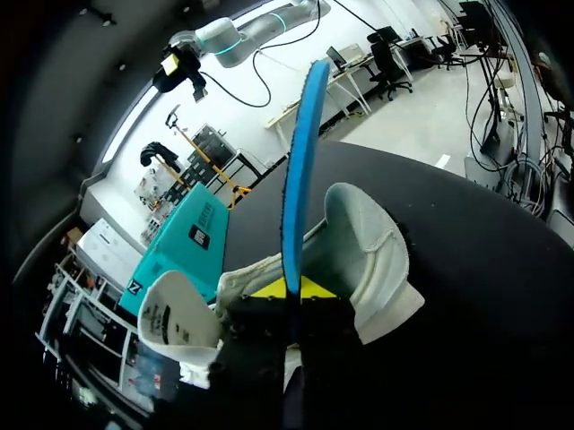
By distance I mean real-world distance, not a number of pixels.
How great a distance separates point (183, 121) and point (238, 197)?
1590 mm

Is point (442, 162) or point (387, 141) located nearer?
point (442, 162)

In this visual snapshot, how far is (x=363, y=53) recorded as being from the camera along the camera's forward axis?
262.6 cm

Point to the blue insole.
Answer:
[300, 161]

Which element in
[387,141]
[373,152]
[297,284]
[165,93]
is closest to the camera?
[297,284]

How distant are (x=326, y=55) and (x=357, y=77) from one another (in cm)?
71.4

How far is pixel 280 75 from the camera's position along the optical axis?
251.0cm

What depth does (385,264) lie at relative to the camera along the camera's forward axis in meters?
0.102

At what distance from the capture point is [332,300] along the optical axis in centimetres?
8.5

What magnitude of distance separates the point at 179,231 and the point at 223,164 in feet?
7.877

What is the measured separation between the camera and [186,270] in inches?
11.39

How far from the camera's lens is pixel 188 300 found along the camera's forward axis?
11.2cm

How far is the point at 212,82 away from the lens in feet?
7.452

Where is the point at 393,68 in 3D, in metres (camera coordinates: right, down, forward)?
(1.594, -2.250, 2.076)

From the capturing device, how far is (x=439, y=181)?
0.187 metres

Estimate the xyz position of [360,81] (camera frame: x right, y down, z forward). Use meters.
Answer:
(1.250, -2.408, 2.799)

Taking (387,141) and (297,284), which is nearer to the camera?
(297,284)

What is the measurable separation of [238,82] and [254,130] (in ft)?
2.821
